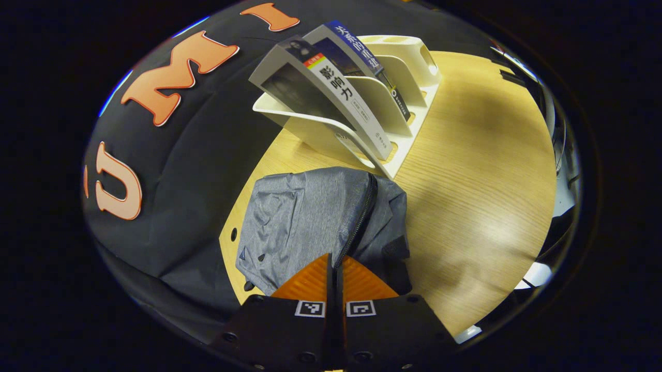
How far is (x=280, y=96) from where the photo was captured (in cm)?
23.7

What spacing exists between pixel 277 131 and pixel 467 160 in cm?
61.4

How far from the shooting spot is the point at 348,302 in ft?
0.21

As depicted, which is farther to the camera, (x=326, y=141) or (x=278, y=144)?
(x=278, y=144)

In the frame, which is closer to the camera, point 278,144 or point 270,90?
point 270,90

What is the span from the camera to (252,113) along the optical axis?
48.2cm

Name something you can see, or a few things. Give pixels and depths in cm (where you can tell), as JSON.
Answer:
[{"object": "blue-spined book", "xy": [362, 57]}, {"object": "grey-covered book", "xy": [331, 88], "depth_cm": 15.0}, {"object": "wooden table", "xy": [476, 170]}, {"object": "grey schoolbag", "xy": [305, 216], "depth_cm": 27.5}, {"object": "white bookshelf", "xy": [408, 57]}]

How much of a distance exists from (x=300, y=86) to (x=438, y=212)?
26.2 centimetres

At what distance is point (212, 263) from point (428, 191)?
88.5 cm

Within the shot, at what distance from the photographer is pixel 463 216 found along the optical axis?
165 mm

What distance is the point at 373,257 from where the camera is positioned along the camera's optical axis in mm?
172

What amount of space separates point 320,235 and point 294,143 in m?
0.35

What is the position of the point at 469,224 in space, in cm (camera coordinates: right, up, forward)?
(18.4, -5.3, 15.5)

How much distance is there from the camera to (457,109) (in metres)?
0.21

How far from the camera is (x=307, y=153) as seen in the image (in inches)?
16.77

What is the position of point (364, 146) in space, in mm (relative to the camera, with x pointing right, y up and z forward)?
(36, 51, 167)

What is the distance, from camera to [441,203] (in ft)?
0.62

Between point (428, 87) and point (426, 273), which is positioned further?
point (428, 87)
